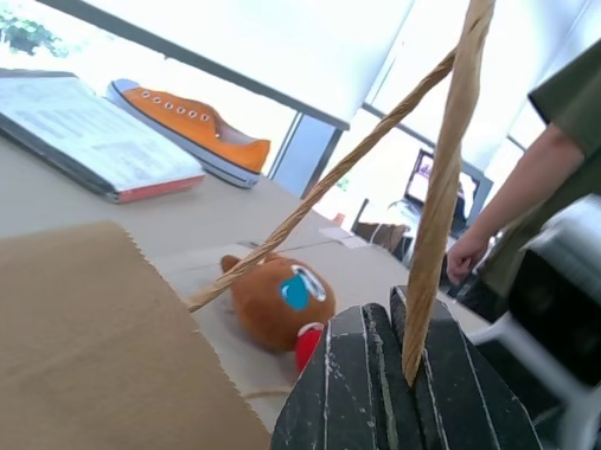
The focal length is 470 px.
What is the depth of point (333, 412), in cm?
6.1
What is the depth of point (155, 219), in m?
0.447
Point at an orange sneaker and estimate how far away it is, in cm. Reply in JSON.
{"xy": [231, 154], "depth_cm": 65.7}
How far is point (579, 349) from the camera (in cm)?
14.3
